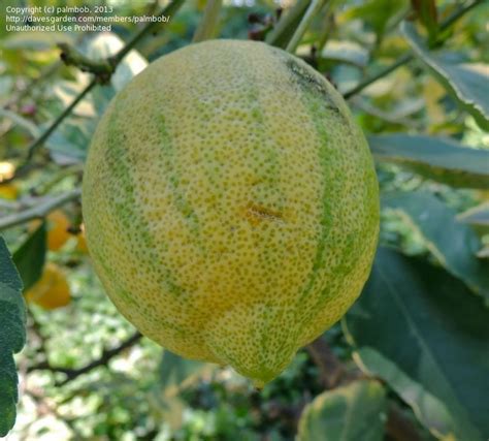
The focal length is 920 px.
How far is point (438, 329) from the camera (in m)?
0.314
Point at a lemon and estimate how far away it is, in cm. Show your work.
Pixel: (231, 205)
Edge pixels: (206, 43), (259, 384)
Apparent size = √((259 - 206)² + (384 - 43)²) = 345 px
Real size ≈ 8.3 cm
Distance from the camera = focal length × real size / apparent size = 920 × 8.3 / 345 = 22.1 cm
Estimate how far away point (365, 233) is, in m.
0.227
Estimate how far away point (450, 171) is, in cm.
29.4
